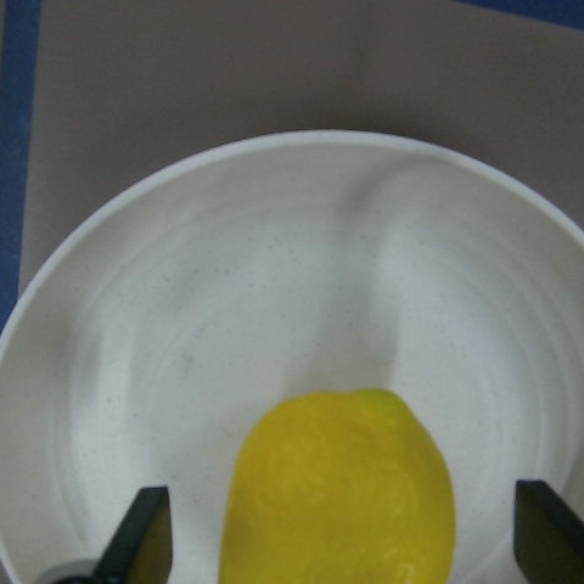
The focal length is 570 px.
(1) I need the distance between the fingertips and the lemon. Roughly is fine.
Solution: 33 mm
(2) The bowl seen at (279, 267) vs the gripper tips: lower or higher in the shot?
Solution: Higher
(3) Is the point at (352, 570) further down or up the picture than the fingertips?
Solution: Down
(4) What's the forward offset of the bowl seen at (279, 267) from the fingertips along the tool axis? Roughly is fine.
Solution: 17 mm
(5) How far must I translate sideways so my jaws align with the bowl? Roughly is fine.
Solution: Left: 17 mm
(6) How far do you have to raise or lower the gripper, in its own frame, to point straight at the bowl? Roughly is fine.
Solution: Up: 64 mm
